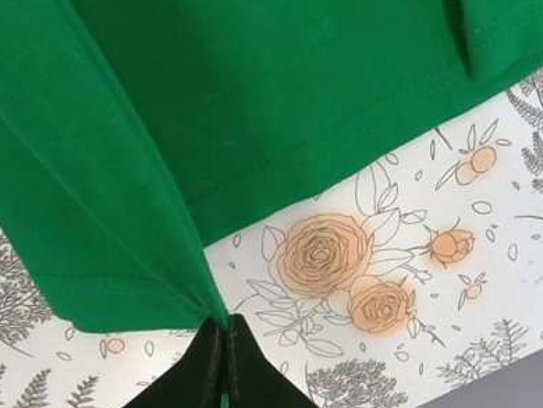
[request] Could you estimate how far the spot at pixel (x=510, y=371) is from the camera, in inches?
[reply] Approximately 11.1 in.
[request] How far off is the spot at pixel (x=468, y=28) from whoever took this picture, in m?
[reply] I'd estimate 0.181 m.
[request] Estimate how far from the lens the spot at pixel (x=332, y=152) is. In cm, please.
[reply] The spot at pixel (x=332, y=152) sits about 19.8 cm away.
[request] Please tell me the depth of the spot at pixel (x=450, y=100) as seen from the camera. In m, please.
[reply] About 0.199 m from the camera.
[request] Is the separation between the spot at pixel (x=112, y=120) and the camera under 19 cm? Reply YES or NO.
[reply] YES.
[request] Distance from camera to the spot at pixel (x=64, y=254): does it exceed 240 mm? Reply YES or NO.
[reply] NO.
